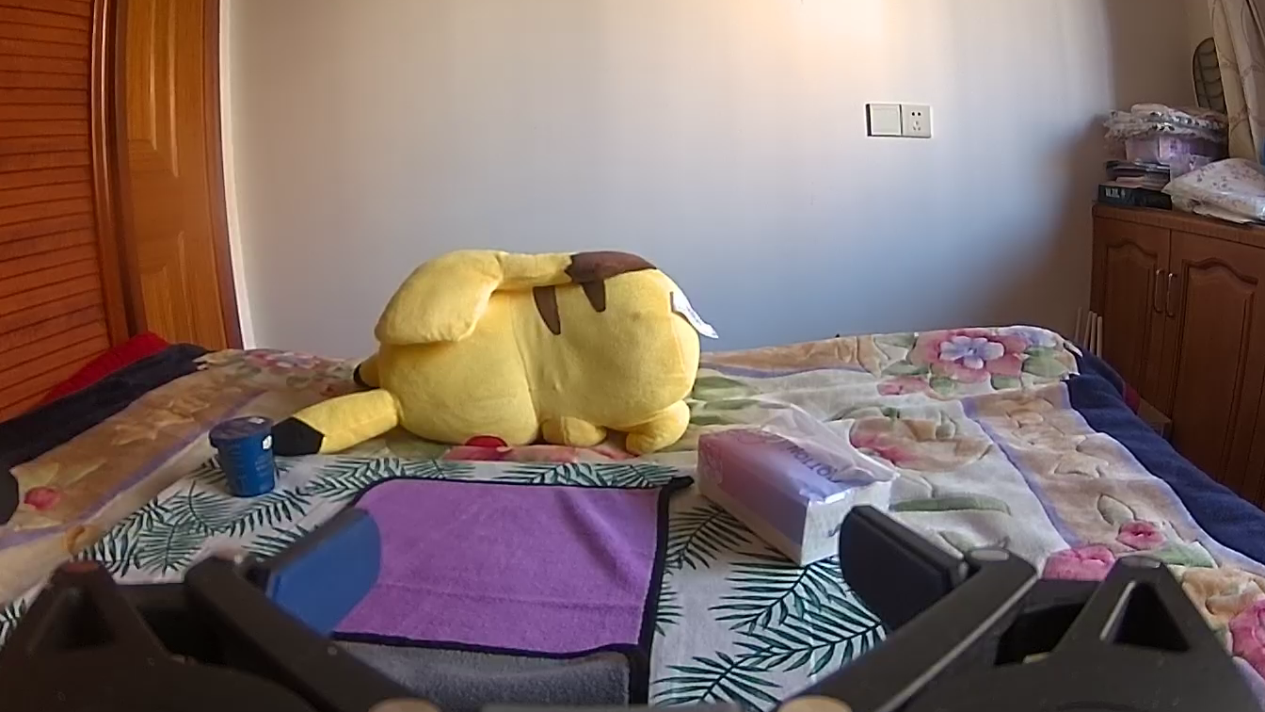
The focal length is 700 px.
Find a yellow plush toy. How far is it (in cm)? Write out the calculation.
Location: (518, 349)
Endpoints: (493, 251), (494, 436)
Apparent size = √((494 - 493)² + (436 - 251)²) = 185 px
Physical size ≈ 21.6 cm
Depth = focal length × physical size / apparent size = 700 × 21.6 / 185 = 81.7 cm
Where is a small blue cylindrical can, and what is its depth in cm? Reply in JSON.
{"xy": [241, 444], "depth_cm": 59.8}
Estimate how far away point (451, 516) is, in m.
0.58
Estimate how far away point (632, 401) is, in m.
0.78
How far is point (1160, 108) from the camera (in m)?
1.22
